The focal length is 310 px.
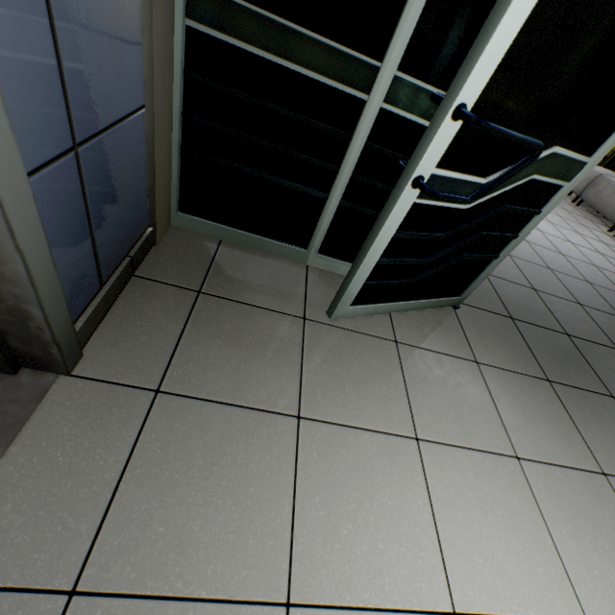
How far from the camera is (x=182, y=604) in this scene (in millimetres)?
727

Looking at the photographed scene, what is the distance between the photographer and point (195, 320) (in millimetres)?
1283

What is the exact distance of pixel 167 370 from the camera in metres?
1.10

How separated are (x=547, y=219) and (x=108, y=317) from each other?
5.43m

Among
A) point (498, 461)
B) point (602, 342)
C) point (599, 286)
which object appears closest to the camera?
point (498, 461)

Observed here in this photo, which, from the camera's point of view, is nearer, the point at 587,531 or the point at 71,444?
the point at 71,444

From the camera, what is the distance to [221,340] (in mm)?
1258

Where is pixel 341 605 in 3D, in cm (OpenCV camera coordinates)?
(9, 80, 82)

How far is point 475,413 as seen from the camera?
144 centimetres

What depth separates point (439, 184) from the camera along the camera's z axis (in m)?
1.10

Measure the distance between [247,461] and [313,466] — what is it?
225 millimetres

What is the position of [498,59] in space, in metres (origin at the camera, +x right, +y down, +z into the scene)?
(0.51, -0.67, 0.82)

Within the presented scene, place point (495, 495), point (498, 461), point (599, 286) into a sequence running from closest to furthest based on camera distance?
point (495, 495) < point (498, 461) < point (599, 286)

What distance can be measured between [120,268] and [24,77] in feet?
2.35

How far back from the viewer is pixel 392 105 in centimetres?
124

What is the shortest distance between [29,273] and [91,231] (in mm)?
323

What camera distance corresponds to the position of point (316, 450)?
1.08 m

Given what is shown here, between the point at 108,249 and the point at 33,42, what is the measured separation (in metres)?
0.61

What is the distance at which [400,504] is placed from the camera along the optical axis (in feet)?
3.43

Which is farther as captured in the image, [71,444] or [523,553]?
[523,553]

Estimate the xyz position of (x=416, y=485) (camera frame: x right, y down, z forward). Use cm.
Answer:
(39, 64, 111)

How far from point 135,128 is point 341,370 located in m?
1.20
